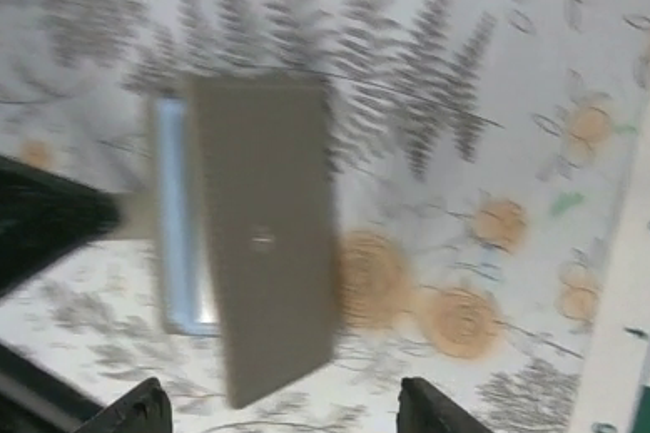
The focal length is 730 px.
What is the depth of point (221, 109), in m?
0.245
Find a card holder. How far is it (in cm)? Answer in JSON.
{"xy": [238, 131], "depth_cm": 24.9}
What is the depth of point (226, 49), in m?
0.291
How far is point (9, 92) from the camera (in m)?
0.346
